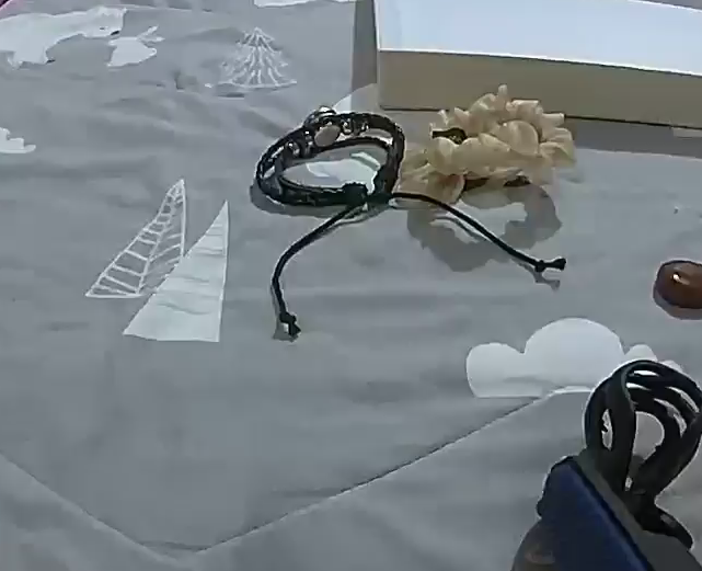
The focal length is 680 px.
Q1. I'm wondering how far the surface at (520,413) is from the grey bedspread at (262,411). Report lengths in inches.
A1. approx. 3.3 inches

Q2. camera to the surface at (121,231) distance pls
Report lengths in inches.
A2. approx. 11.0 inches

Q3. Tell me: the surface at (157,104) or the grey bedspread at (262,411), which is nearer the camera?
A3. the grey bedspread at (262,411)

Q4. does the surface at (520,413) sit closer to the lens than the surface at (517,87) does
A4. yes

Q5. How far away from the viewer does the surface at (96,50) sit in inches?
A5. approx. 16.7 inches

